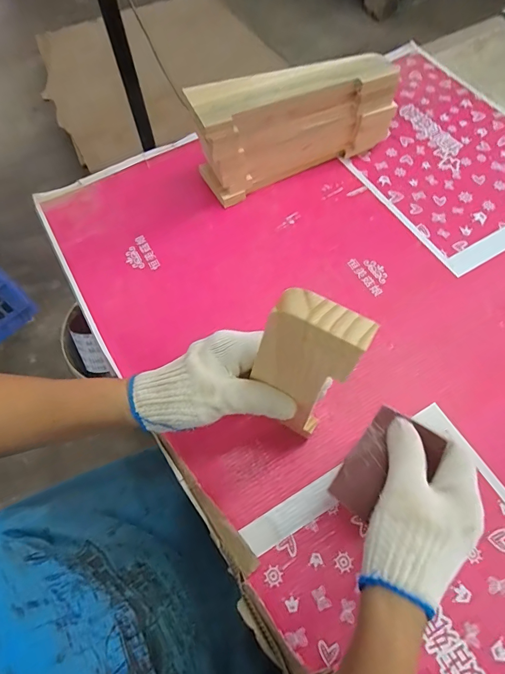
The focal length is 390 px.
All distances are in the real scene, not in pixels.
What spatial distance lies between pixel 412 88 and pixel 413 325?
0.409m

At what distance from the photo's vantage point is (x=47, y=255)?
1.488m

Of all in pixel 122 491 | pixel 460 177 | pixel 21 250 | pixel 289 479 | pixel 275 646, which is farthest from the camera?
pixel 21 250

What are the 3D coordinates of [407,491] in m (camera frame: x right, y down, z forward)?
(0.112, 0.110, 0.279)

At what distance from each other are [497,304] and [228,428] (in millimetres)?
340

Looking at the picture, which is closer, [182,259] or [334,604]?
[334,604]

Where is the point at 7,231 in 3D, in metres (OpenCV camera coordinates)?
(-0.950, -0.409, 1.510)

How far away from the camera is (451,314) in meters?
0.451

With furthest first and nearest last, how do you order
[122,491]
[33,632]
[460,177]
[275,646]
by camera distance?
[460,177], [122,491], [275,646], [33,632]

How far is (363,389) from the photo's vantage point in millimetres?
431

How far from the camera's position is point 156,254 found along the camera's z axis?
0.502 meters

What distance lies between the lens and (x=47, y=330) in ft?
4.335

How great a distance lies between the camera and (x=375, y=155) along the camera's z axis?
0.552 metres

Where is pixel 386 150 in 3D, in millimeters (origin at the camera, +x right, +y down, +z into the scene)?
(192, -265, 555)

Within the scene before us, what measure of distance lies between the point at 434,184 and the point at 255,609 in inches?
21.17

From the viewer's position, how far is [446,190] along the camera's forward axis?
52.1cm

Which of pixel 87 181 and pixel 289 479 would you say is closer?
pixel 289 479

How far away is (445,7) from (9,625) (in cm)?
227.9

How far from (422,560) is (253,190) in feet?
1.486

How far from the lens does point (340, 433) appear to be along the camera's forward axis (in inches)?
16.07

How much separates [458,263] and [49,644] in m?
0.513

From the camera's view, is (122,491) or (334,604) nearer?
(334,604)

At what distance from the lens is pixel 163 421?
12.14 inches
